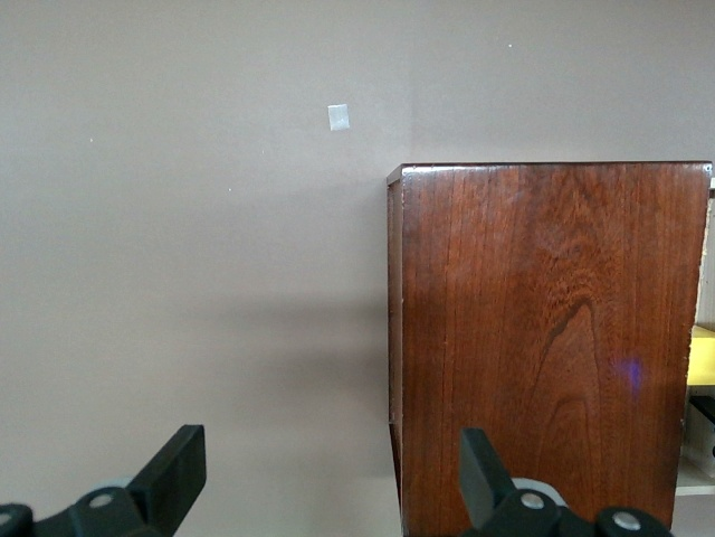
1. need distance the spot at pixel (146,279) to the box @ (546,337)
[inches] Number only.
19.3
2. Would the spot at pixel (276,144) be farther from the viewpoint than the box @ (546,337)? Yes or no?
yes
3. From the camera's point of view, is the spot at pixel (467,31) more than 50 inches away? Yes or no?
no
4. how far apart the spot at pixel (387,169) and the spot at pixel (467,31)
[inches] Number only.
7.6
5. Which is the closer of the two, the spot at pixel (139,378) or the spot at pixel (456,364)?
spot at pixel (456,364)
